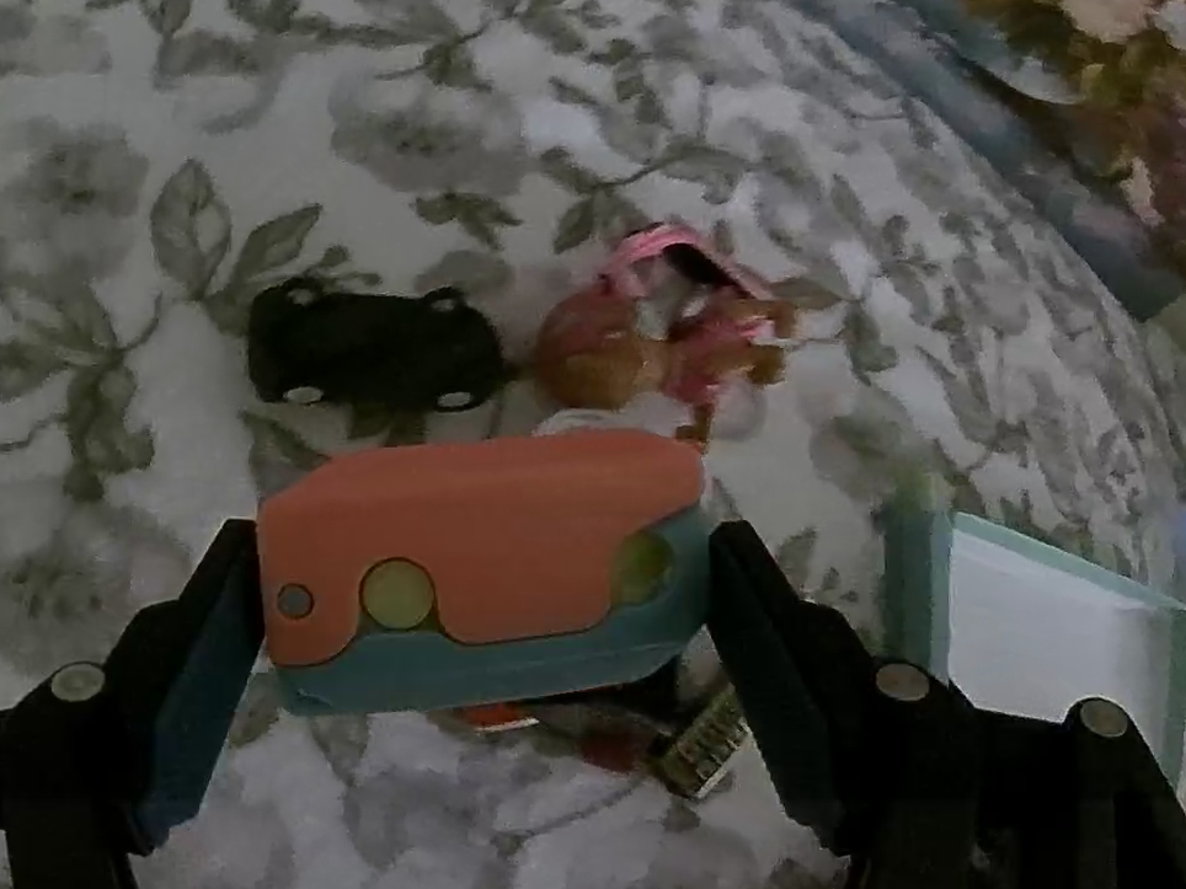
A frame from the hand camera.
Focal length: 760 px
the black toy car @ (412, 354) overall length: 7.5cm
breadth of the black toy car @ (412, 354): 3.3cm
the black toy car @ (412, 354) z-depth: 21.5cm
